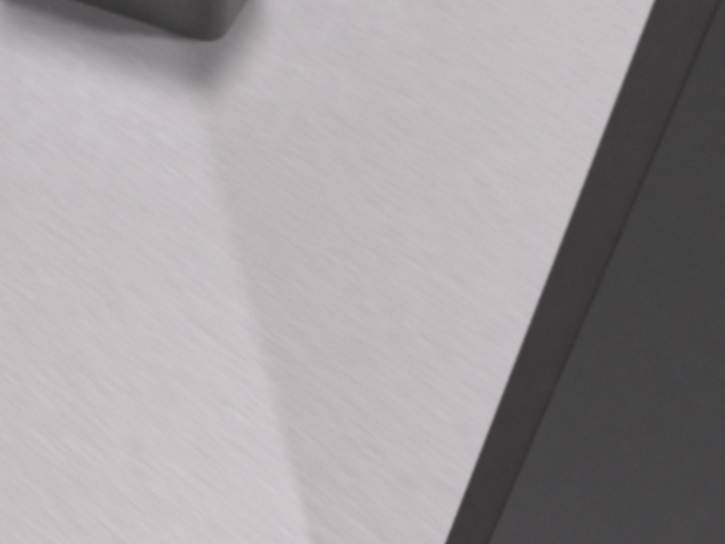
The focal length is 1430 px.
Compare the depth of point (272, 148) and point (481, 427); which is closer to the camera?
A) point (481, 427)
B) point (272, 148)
A
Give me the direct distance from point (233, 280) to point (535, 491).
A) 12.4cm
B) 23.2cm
B
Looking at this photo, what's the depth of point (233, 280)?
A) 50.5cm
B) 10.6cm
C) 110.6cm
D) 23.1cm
A
